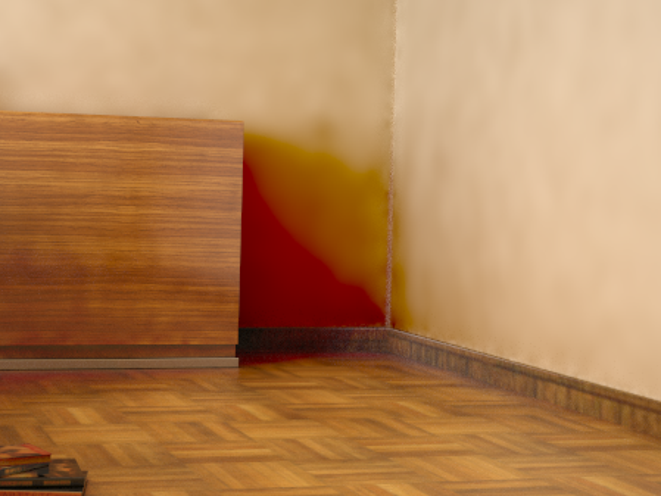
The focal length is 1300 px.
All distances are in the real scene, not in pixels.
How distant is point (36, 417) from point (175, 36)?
196cm

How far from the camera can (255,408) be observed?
3916 mm

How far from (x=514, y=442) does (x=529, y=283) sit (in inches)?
37.0

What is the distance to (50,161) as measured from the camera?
4455 mm

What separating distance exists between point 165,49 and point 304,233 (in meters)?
0.93

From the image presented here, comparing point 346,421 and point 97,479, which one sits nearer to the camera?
point 97,479

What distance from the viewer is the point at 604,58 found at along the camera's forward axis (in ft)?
13.2

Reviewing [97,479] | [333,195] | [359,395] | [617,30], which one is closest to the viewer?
[97,479]

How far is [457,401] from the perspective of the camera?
4.23 meters

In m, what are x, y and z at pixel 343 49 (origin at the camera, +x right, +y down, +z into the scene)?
(0.05, -0.81, 5.31)

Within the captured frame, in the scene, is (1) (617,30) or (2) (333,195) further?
(2) (333,195)

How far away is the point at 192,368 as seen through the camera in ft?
15.4

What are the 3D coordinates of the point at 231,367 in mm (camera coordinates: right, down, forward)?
(-361, 431, 4756)

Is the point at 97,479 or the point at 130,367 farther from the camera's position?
the point at 130,367

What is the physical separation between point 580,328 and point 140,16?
2071 millimetres

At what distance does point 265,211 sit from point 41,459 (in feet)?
8.40

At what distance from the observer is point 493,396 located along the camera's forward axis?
14.3ft

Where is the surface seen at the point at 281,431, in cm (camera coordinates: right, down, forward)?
(-13, 49, 357)

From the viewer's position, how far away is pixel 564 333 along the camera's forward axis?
422 centimetres

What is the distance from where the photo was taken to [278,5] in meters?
5.20

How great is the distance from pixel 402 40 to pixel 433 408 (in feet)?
6.02

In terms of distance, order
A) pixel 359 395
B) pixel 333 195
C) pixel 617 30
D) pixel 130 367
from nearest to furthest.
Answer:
pixel 617 30
pixel 359 395
pixel 130 367
pixel 333 195

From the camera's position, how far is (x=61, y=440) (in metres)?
3.30
